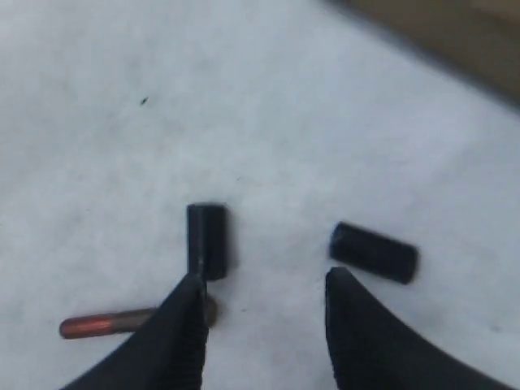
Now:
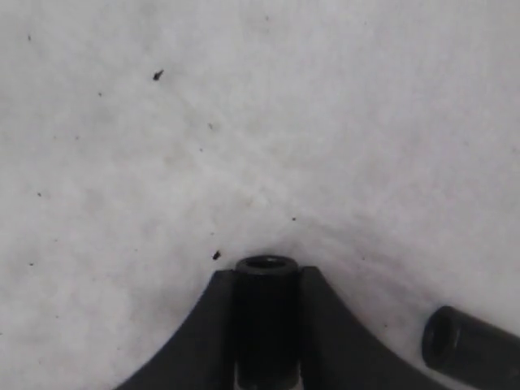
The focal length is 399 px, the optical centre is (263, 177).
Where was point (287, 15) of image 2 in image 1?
[196, 87]
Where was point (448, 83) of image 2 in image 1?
[285, 112]
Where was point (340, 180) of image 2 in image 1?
[235, 171]
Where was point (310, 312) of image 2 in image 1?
on the gripper
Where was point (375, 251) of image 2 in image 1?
[260, 209]
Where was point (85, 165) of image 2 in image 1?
[97, 179]
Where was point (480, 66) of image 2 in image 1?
[300, 101]
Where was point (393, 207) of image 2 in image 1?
[266, 183]
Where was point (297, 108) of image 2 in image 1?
[208, 134]
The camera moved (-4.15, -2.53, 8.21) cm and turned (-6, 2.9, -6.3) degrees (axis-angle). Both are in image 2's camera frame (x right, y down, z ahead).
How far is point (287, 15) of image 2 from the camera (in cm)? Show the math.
In image 1: (196, 87)
Lens distortion: small
With the camera's turn undone = (196, 87) rotated by (6, -2.9, 6.3) degrees = (186, 33)
Disparity in x = 186 − 287 = -101 px
Pixels from centre = 186 − 263 = -77 px
Depth = (focal length × move right − pixels from centre × move ahead) / disparity = (399 × (-4.15) − (-77) × 8.21) / (-101) = (-1655.85 − (-632.17)) / (-101) = -1023.68 / (-101) = 10.1 cm
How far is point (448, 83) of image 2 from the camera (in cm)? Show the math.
In image 1: (285, 112)
Lens distortion: small
With the camera's turn undone = (285, 112) rotated by (6, -2.9, 6.3) degrees = (275, 70)
Disparity in x = 275 − 448 = -173 px
Pixels from centre = 275 − 263 = 12 px
Depth = (focal length × move right − pixels from centre × move ahead) / disparity = (399 × (-4.15) − 12 × 8.21) / (-173) = (-1655.85 − 98.52) / (-173) = -1754.37 / (-173) = 10.1 cm
